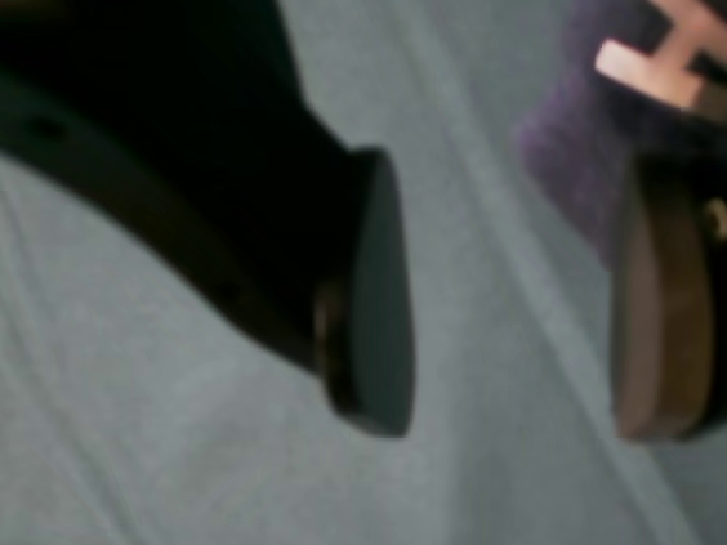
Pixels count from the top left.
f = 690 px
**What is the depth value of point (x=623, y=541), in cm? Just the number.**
18.1

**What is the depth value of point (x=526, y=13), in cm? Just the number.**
16.7

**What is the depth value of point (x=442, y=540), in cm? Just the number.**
19.7

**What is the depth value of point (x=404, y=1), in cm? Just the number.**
17.5

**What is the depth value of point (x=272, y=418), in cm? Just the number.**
20.5

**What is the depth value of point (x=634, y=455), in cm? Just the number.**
17.6

